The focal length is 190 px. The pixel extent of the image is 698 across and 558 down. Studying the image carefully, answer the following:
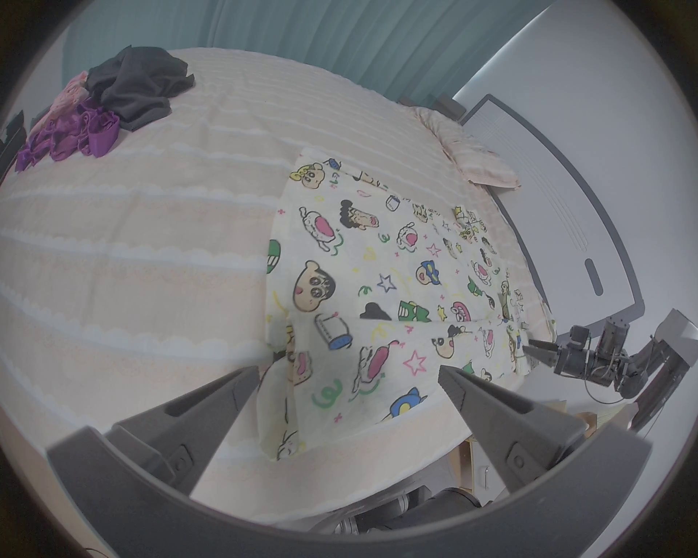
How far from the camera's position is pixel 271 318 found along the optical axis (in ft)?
0.484

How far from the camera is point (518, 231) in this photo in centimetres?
71.0

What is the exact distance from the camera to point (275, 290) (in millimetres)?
159

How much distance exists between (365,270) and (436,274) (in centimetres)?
12.9

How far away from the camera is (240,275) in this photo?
6.02 inches

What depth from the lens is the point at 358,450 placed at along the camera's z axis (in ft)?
0.432

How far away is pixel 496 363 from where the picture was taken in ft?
0.793

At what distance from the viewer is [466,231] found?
0.378 m

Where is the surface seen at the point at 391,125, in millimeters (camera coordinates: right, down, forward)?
(152, -539, 536)

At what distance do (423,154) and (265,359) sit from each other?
0.692 m

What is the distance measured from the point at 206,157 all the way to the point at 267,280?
7.59 inches

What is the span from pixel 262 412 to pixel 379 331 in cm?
11.7

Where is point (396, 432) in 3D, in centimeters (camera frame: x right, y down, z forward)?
(4.9, 15.2, 15.3)

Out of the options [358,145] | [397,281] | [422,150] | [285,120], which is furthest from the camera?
[422,150]

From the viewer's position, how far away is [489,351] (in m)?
0.242

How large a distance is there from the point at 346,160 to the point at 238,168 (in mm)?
185

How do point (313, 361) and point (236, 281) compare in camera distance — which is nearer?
point (313, 361)

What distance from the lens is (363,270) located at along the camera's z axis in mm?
214

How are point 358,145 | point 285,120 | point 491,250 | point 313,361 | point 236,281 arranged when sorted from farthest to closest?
point 491,250 → point 358,145 → point 285,120 → point 236,281 → point 313,361

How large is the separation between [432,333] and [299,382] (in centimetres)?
14.9

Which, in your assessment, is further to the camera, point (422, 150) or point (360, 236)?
point (422, 150)

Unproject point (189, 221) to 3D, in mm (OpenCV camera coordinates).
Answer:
(-154, -56, 146)

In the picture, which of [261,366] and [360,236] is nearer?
[261,366]
